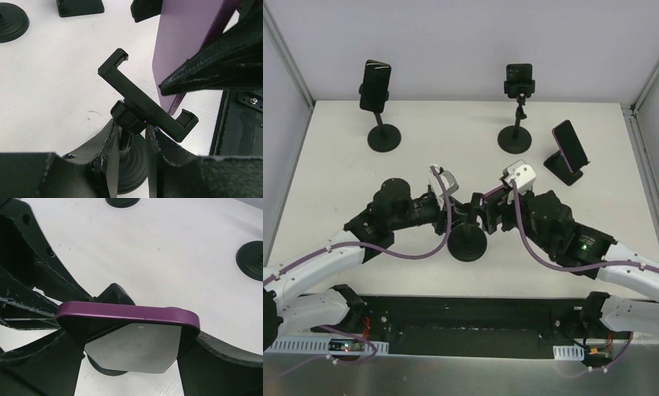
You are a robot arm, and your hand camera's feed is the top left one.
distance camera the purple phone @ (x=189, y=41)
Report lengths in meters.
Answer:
0.10 m.
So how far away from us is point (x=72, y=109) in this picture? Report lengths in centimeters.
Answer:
33 cm.
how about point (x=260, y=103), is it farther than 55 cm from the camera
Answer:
No.
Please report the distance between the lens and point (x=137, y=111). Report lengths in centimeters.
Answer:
12 cm.
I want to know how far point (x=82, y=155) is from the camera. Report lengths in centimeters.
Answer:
7 cm.
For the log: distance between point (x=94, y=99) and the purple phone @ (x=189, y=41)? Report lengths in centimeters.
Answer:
26 cm.
